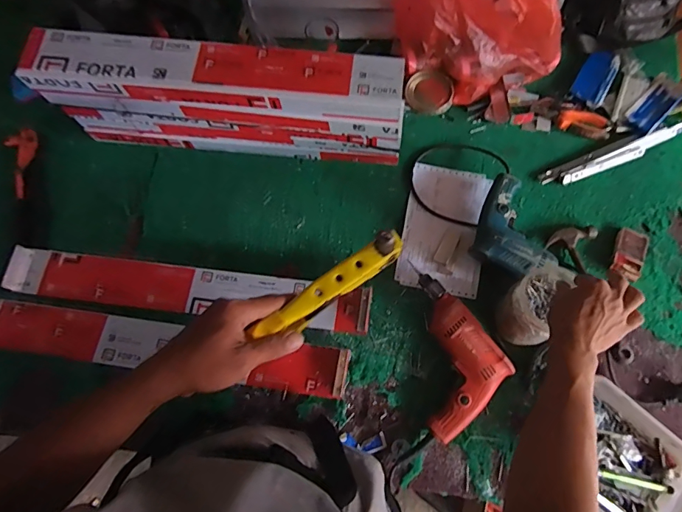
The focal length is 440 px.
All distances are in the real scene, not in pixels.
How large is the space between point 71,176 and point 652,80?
1.137 m

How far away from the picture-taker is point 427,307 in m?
0.741

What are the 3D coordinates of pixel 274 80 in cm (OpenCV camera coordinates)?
(-9.8, -26.7, 67.6)

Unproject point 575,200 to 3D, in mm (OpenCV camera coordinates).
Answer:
(444, -105, 786)

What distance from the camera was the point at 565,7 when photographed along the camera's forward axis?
2.862 ft

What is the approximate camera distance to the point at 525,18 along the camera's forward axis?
67.5 cm

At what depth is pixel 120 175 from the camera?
837mm

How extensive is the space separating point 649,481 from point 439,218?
1.729 feet

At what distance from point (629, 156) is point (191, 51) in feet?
2.643

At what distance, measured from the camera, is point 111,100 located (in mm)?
723

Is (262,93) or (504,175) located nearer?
(262,93)

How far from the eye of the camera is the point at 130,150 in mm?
846

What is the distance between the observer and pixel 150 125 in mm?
794

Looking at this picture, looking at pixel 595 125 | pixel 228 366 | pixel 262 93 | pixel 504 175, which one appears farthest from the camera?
pixel 595 125

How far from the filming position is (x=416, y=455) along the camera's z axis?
2.210 feet

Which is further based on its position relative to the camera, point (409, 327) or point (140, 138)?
point (140, 138)

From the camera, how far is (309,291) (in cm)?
44.9

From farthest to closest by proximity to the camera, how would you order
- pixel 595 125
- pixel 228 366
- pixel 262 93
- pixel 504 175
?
pixel 595 125 → pixel 504 175 → pixel 262 93 → pixel 228 366

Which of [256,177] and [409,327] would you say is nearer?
[409,327]

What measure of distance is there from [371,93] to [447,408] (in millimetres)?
502

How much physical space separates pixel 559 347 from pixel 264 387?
446 mm

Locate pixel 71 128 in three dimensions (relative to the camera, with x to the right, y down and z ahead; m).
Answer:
(-0.488, -0.234, 0.852)

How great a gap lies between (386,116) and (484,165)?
0.259 meters
